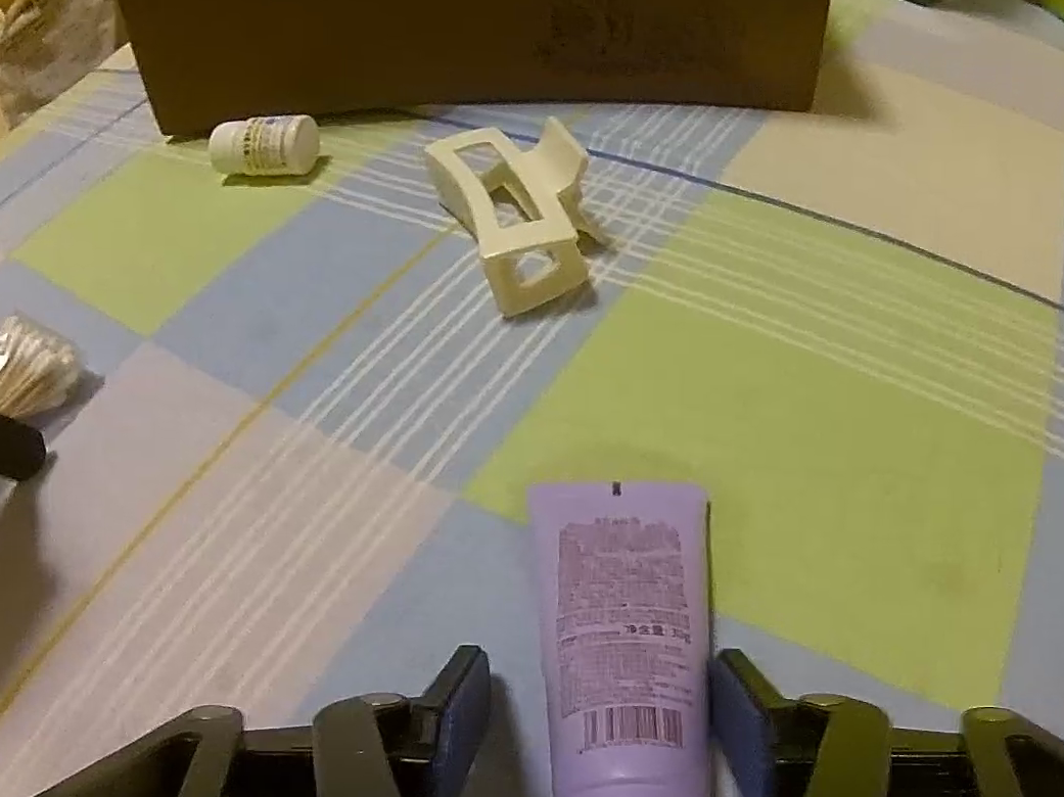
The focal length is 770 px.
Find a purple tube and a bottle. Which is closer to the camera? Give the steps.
Purple tube: pixel (620, 550), depth ≈ 15.4 cm
Bottle: pixel (280, 143), depth ≈ 28.5 cm
Compare the depths: 15.4 < 28.5
Closer to the camera: purple tube
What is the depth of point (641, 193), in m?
0.284
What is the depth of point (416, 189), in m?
0.291
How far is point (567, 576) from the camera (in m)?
0.150
